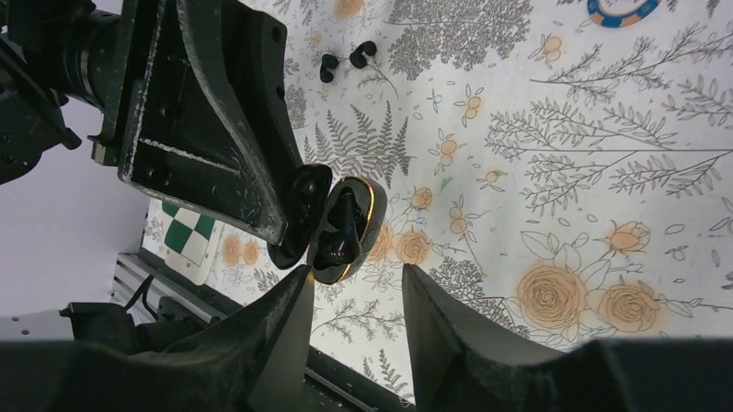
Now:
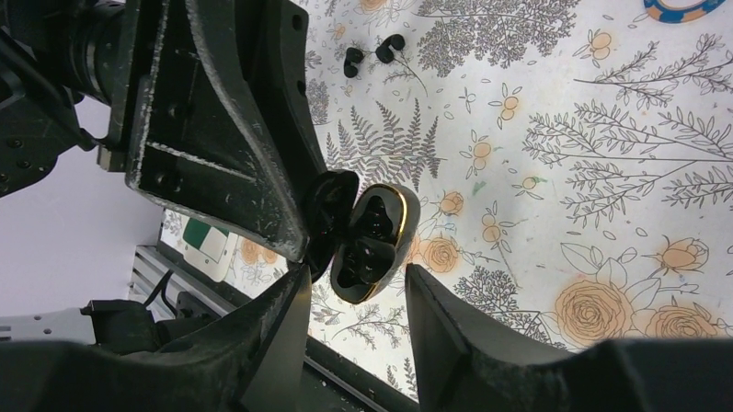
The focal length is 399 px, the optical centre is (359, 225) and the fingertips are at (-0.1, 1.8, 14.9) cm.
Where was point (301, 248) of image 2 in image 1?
[280, 232]
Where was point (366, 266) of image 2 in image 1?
[339, 252]
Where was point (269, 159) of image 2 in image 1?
[251, 154]
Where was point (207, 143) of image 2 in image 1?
[195, 140]
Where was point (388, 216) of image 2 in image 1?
[358, 205]
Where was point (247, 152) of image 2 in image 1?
[232, 147]
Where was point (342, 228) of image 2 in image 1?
[317, 216]
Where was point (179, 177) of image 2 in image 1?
[168, 172]
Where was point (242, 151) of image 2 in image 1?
[227, 147]
